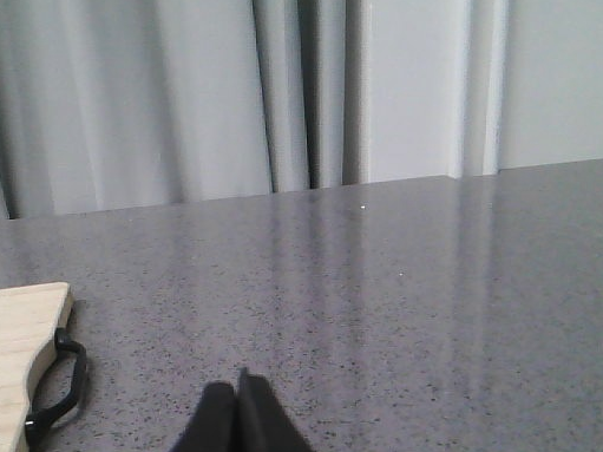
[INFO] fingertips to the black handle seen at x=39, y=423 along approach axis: 14.5 cm
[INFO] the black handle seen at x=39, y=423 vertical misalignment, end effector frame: down by 10.4 cm
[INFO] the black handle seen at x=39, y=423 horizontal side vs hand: left
